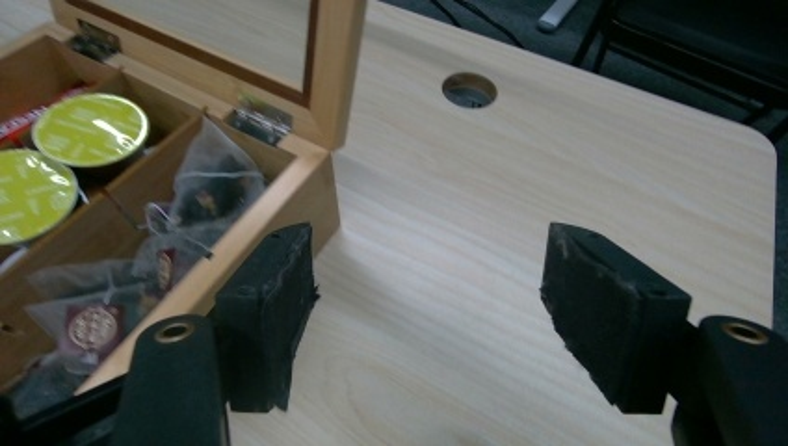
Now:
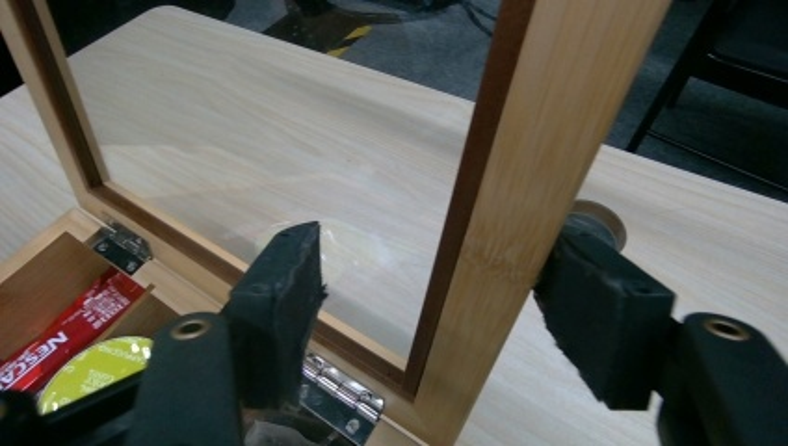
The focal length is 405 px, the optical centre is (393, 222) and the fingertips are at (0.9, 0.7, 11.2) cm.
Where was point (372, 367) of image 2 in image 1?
[284, 93]
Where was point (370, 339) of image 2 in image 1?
[282, 76]
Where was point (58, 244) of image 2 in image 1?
[41, 44]
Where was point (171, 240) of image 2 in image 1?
[138, 30]
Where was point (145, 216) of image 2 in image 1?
[115, 16]
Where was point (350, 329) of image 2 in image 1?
[271, 76]
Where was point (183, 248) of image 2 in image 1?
[147, 34]
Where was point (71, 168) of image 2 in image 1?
out of view
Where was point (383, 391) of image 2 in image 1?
[291, 109]
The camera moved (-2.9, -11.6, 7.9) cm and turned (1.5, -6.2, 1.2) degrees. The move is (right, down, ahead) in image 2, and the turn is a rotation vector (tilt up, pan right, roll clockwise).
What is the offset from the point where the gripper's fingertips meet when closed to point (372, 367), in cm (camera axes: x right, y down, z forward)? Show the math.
In image 1: (284, 93)
Lens distortion: small
With the camera's turn undone = (284, 93) rotated by (-1.5, 6.2, -1.2) degrees = (328, 109)
Shift in y = 109 - 367 = -258 px
Pixels from centre = 109 - 222 = -113 px
Depth = (focal length * move down - pixels from centre * move ahead) / shift = (405 * (-11.6) - (-113) * 7.9) / (-258) = (-4698 - (-892.7)) / (-258) = -3805.3 / (-258) = 14.7 cm
Right of the camera = (x - centre x) * depth / focal length = (372 - 393) * 14.7 / 405 = -0.8 cm
Down from the camera = (y - centre y) * depth / focal length = (367 - 222) * 14.7 / 405 = 5.3 cm
Offset = (right, down, depth) - fingertips = (-0.8, 5.3, 14.7) - (0.9, 0.7, 11.2) = (-1.7, 4.6, 3.5) cm
Is that point where the fingertips would close? no
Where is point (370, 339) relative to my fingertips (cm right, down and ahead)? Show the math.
In image 1: (282, 76)
Lens distortion: small
With the camera's turn undone = (282, 76) rotated by (-1.5, 6.2, -1.2) degrees = (326, 93)
Shift in y = 93 - 339 = -246 px
Pixels from centre = 93 - 222 = -129 px
Depth = (focal length * move down - pixels from centre * move ahead) / shift = (405 * (-11.6) - (-129) * 7.9) / (-246) = (-4698 - (-1019.1)) / (-246) = -3678.9 / (-246) = 15.0 cm
Right of the camera = (x - centre x) * depth / focal length = (370 - 393) * 15.0 / 405 = -0.9 cm
Down from the camera = (y - centre y) * depth / focal length = (339 - 222) * 15.0 / 405 = 4.3 cm
Offset = (right, down, depth) - fingertips = (-0.9, 4.3, 15.0) - (0.9, 0.7, 11.2) = (-1.8, 3.6, 3.8) cm
Is that point where the fingertips would close? no
